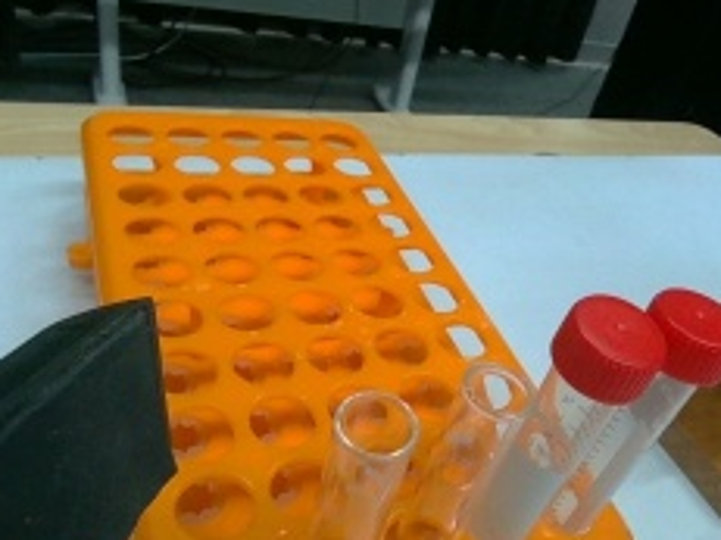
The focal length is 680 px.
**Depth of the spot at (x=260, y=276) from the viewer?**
0.236 meters

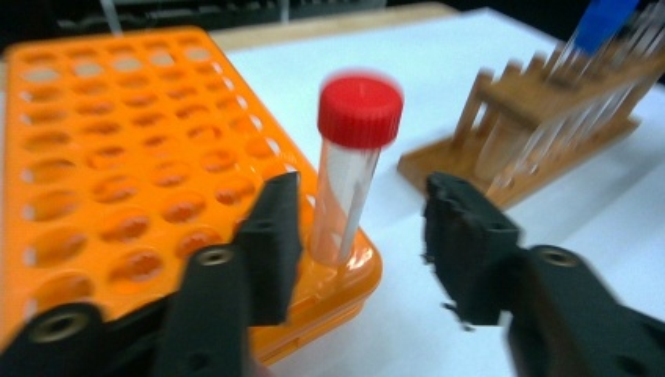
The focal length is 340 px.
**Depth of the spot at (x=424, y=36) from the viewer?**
0.432 meters

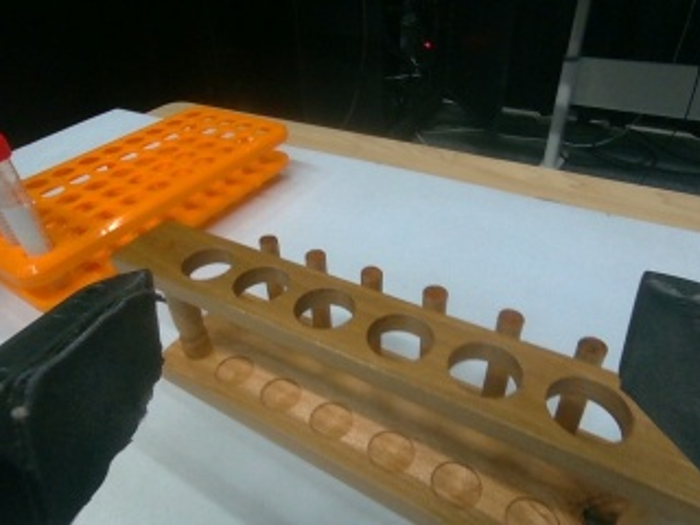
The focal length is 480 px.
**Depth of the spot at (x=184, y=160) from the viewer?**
0.372 meters

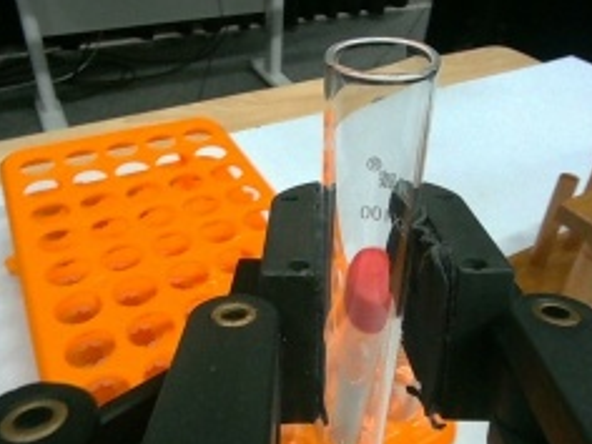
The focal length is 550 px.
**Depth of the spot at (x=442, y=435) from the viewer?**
0.184 meters

